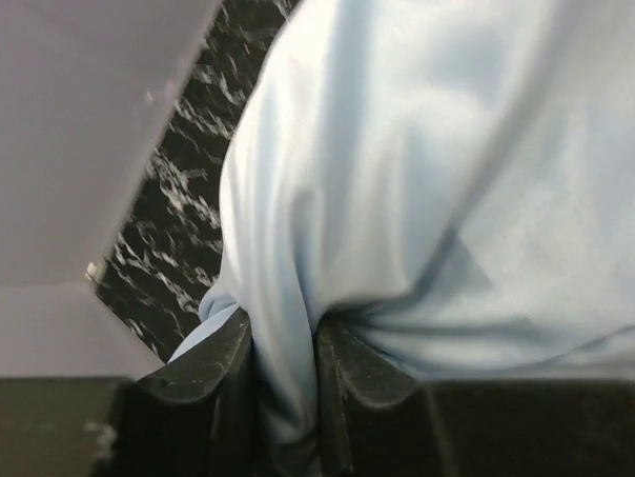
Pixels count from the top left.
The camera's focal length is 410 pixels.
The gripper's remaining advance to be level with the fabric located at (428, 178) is 2.9 cm.
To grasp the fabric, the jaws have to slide right.
